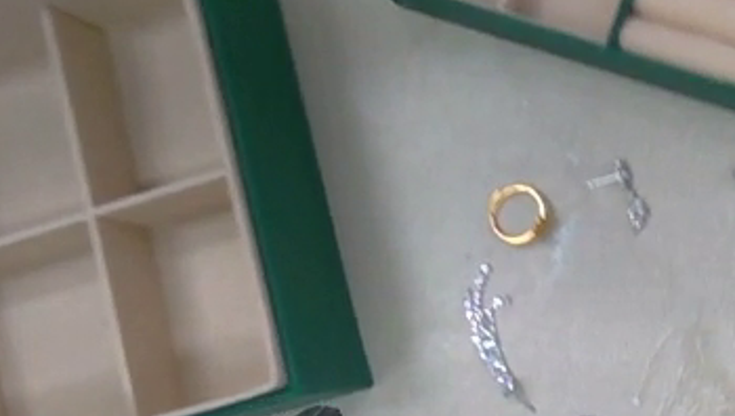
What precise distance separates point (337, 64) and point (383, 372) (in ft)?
0.393

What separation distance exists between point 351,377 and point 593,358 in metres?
0.087

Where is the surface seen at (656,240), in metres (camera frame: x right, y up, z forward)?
(0.102, -0.010, 0.314)

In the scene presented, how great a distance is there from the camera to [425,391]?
1.113 feet

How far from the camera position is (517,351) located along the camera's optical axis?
1.075 feet

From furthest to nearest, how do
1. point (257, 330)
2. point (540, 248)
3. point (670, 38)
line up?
point (257, 330)
point (540, 248)
point (670, 38)

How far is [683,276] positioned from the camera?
308 mm

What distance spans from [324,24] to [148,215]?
98 mm

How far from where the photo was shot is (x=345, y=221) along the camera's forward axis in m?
0.361

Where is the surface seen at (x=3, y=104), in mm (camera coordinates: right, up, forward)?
(-142, 39, 420)

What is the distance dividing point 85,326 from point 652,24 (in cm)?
24.8

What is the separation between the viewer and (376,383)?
1.139 feet

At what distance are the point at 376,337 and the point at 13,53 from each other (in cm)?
18.0

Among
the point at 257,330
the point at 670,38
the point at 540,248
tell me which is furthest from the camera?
the point at 257,330

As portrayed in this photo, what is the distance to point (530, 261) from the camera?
13.03 inches

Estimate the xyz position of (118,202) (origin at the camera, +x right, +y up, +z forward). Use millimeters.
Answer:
(-85, 0, 356)

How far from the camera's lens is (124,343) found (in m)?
0.346

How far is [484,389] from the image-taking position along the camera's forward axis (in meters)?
0.330

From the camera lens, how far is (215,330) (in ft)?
1.209

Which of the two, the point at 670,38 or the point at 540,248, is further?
the point at 540,248

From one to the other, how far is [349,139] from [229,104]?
0.059 m

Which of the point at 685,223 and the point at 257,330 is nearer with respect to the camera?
the point at 685,223
